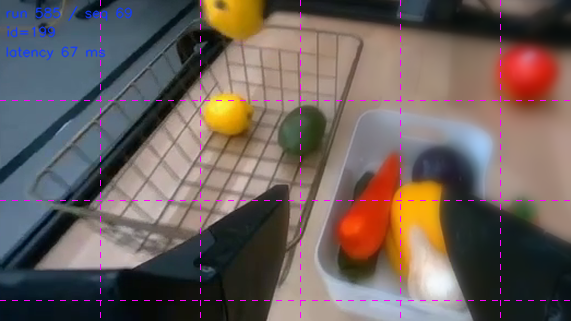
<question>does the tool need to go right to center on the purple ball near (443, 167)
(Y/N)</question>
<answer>Y.</answer>
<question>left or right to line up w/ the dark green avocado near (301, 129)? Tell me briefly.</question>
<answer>Confirmed: left.</answer>
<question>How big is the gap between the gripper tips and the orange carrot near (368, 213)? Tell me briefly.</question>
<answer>About 19.8 cm straight-line.</answer>
